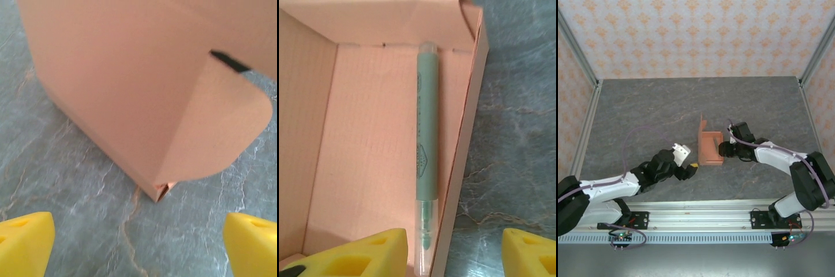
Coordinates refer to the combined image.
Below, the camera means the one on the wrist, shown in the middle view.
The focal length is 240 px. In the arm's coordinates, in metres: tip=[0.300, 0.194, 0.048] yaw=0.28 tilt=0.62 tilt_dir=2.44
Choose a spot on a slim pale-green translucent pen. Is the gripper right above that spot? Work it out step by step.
Slim pale-green translucent pen: pixel (425, 156)
Where the gripper would land: (479, 219)
Offset right in the picture ≈ -0.027 m
Offset up in the picture ≈ 0.032 m
Picture right, in the arm's axes = (cos(yaw), sin(yaw)) = (cos(0.28), sin(0.28)) = (0.961, 0.276)
Picture up, in the arm's axes = (-sin(yaw), cos(yaw)) = (-0.276, 0.961)
Move = offset right × picture right + offset up × picture up = -0.027 × (0.961, 0.276) + 0.032 × (-0.276, 0.961) = (-0.035, 0.023) m
New position = tip + move = (0.300, 0.194) + (-0.035, 0.023) = (0.265, 0.217) m
Distance to move = √((-0.035)² + 0.023²) = 0.042 m
Lined up (within 0.02 m)? 0.042 ≥ 0.02, so no
